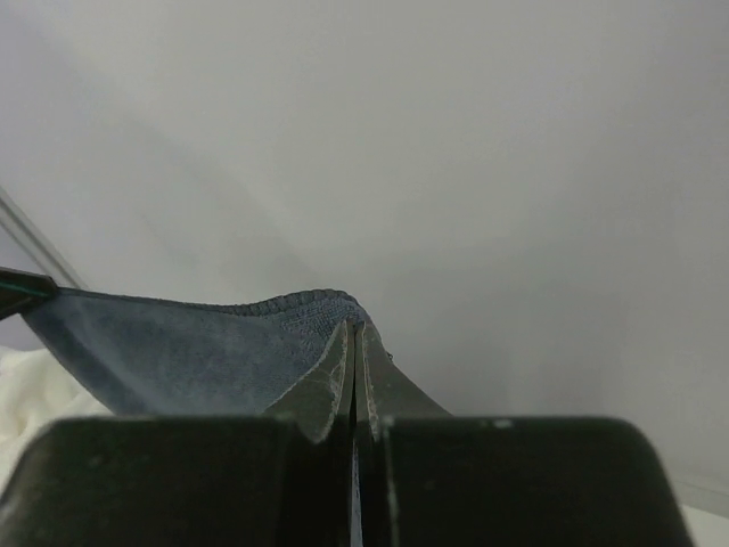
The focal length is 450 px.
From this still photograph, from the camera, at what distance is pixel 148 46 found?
12.98 inches

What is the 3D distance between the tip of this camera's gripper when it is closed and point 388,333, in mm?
282

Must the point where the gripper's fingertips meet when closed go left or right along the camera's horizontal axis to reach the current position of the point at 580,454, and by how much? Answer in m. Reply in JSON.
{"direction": "right", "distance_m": 0.018}

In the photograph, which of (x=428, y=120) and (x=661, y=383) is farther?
(x=661, y=383)

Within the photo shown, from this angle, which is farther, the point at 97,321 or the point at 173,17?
the point at 173,17

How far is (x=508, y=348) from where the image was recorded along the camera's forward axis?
0.361 metres

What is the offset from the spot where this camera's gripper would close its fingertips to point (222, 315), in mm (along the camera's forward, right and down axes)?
(82, -71, 0)

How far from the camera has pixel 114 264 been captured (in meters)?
0.640

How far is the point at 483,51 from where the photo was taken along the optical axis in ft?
0.739

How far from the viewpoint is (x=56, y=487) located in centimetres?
3.1

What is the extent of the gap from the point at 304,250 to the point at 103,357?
0.600 ft

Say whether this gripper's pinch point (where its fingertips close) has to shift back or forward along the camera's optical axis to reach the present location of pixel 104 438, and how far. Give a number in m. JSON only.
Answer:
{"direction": "back", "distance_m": 0.115}

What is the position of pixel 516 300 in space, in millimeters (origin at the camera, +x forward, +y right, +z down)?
(324, 112, 19)

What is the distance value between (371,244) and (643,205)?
18.7cm

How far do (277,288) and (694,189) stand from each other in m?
0.361

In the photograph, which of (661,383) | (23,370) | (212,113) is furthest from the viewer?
(23,370)

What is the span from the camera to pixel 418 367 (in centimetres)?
44.1

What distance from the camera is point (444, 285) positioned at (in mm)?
349

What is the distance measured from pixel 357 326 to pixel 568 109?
0.537 feet

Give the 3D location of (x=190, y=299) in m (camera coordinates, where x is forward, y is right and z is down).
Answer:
(0.591, -0.229, 0.032)

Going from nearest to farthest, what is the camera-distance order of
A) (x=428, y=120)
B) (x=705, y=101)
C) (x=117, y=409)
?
1. (x=705, y=101)
2. (x=428, y=120)
3. (x=117, y=409)

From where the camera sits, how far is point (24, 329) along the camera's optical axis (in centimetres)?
71.6

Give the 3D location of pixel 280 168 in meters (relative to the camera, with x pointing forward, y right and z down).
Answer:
(0.349, -0.064, -0.083)

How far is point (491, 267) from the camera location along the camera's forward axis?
1.033 ft

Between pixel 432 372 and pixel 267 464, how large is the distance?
0.417 m

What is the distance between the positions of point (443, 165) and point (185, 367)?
7.66 inches

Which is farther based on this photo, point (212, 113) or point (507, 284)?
point (212, 113)
